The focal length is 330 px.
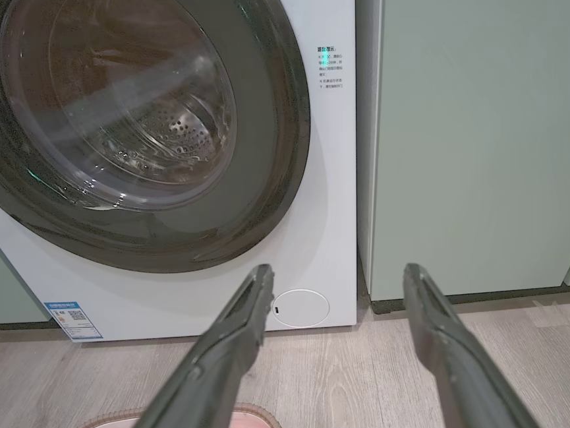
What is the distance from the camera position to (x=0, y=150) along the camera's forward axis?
1.604 feet

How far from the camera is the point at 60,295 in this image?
65.7cm

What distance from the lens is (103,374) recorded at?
27.14 inches

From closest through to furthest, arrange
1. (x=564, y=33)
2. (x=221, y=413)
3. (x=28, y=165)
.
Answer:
(x=221, y=413)
(x=564, y=33)
(x=28, y=165)

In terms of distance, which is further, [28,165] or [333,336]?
[333,336]

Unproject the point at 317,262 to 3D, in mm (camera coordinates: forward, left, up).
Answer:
(572, -59, -87)

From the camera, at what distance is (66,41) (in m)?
0.44

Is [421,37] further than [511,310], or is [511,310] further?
[511,310]

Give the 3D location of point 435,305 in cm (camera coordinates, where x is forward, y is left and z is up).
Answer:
(8.5, -4.2, -2.6)

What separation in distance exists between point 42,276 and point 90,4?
0.47 meters

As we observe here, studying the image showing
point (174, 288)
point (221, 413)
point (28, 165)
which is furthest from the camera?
point (174, 288)

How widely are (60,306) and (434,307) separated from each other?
2.522 ft

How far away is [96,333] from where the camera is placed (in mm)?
713

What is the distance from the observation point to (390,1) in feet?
1.24

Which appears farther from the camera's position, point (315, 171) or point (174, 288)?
point (174, 288)

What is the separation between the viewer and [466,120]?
445mm

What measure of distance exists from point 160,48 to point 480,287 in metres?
0.68

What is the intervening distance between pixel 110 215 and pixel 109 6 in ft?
0.93

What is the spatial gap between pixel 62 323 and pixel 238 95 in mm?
600

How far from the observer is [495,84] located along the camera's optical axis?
41.9 centimetres

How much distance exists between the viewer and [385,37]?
0.40m

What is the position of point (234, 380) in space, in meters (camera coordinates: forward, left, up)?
(0.080, 0.012, -0.040)

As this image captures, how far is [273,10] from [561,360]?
0.76 meters
